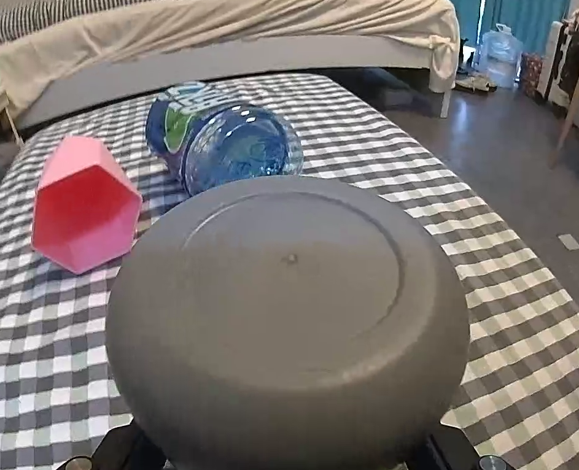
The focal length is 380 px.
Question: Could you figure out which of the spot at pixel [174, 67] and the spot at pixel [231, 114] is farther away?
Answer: The spot at pixel [174, 67]

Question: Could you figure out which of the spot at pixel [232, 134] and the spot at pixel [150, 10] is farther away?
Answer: The spot at pixel [150, 10]

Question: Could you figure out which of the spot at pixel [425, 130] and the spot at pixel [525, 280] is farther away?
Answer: The spot at pixel [425, 130]

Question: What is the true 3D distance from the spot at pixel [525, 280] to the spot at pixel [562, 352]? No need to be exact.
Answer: 5 cm

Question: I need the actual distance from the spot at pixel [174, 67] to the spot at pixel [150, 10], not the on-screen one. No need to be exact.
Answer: 25 cm

